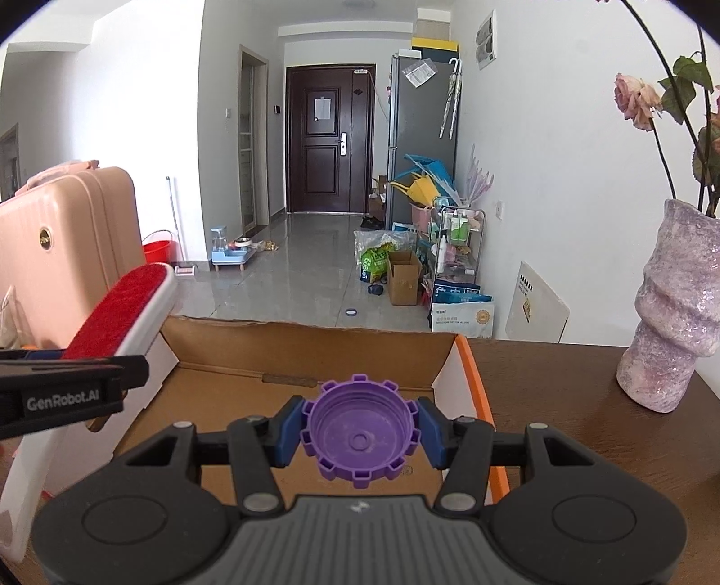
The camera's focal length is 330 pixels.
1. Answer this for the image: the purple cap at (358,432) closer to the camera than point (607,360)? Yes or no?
yes
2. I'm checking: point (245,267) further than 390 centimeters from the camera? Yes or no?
no
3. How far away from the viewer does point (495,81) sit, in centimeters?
Around 135.3 centimeters.
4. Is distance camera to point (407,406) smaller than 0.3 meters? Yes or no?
yes
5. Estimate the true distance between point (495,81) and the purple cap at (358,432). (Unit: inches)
That's roughly 77.6 inches.
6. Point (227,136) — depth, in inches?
Close to 98.5 inches.
